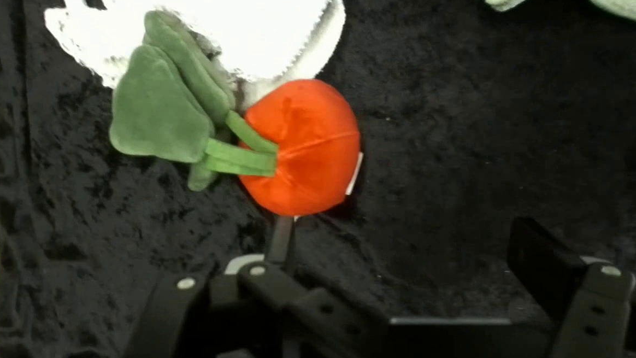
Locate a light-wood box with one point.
No light-wood box in view, so I can't say.

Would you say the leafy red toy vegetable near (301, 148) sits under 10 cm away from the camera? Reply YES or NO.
NO.

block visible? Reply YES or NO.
NO.

